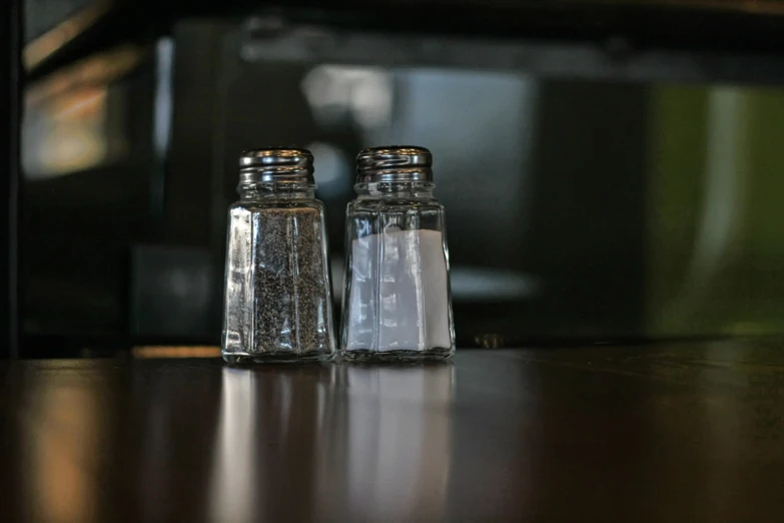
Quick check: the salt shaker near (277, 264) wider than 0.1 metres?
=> no
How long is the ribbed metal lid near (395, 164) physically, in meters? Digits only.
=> 0.036
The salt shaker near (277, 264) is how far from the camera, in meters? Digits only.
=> 0.627
